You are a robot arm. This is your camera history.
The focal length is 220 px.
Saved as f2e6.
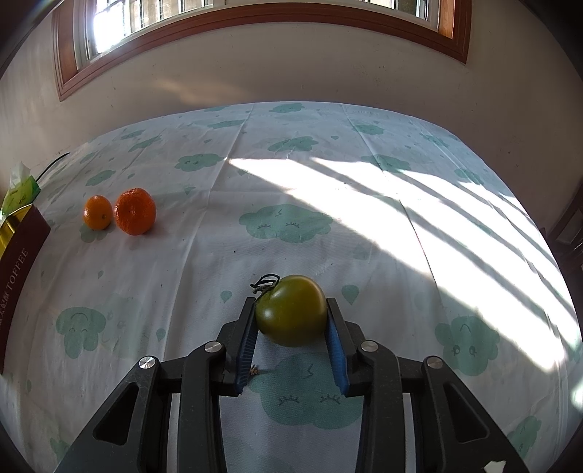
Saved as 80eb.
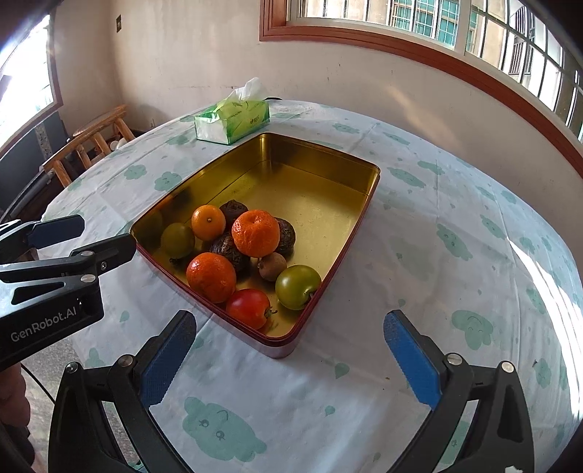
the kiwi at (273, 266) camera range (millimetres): 188
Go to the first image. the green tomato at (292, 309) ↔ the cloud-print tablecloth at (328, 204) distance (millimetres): 117
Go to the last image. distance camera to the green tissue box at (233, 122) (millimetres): 342
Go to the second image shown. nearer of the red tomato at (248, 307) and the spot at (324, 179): red tomato at (248, 307)
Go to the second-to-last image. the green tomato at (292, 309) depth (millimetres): 96
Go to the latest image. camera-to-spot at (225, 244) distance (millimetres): 189
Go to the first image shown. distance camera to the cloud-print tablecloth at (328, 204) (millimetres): 188
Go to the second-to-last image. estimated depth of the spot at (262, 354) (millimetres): 111
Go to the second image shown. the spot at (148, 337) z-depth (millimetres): 157
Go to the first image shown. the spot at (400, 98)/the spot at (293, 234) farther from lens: spot at (400, 98)
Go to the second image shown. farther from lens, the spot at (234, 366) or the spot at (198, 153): spot at (198, 153)
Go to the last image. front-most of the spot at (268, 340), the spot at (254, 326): spot at (268, 340)
